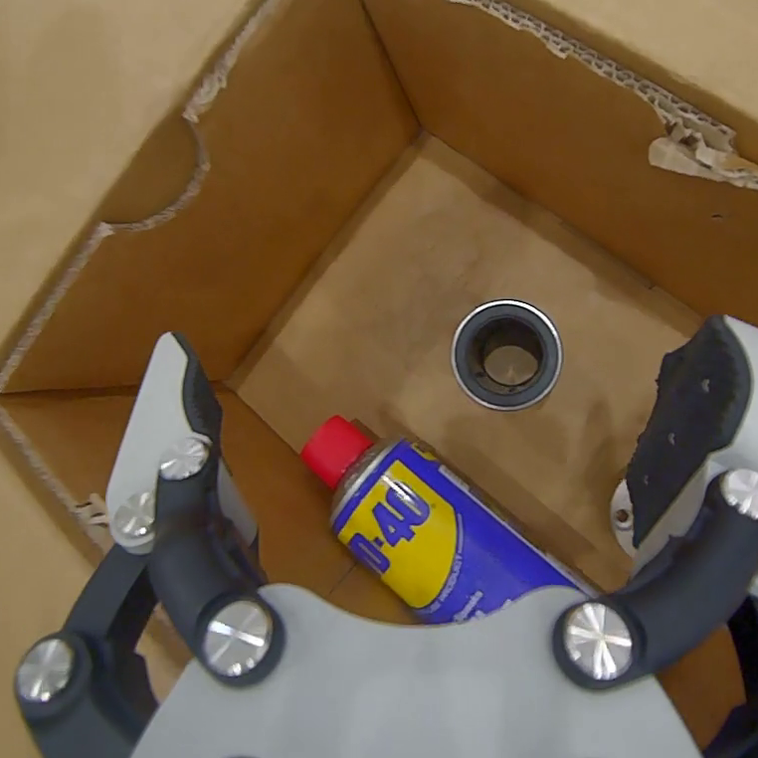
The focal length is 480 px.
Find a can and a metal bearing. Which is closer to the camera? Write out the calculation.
Can: at (404, 514), depth ~ 22.7 cm
Metal bearing: at (506, 350), depth ~ 28.6 cm
Comparison: 22.7 < 28.6
Closer to the camera: can
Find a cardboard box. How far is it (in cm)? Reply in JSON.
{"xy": [639, 69], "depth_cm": 13.5}
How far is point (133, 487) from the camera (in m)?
0.09
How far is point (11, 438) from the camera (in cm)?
17.3
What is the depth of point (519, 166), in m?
0.25
